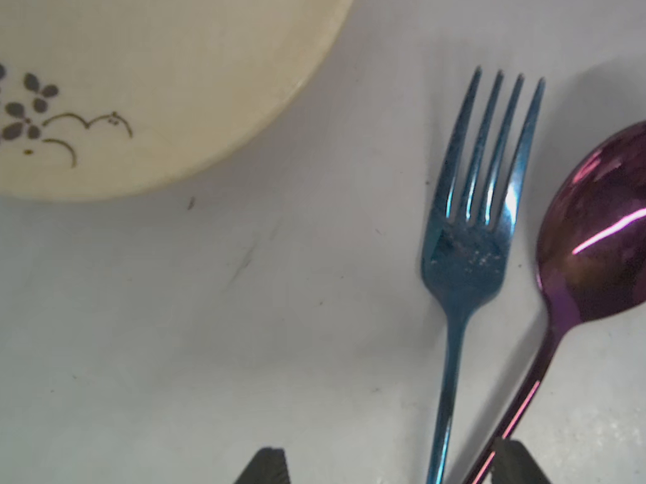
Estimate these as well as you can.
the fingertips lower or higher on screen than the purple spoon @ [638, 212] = lower
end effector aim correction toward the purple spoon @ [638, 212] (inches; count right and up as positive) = 2.7, 1.6
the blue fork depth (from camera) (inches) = 4.5
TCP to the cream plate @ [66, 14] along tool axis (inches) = 2.4
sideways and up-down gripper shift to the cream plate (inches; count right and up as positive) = -3.1, 3.3
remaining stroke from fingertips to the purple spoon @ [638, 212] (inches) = 1.3
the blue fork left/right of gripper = right
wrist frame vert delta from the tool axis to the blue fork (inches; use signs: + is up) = 1.4
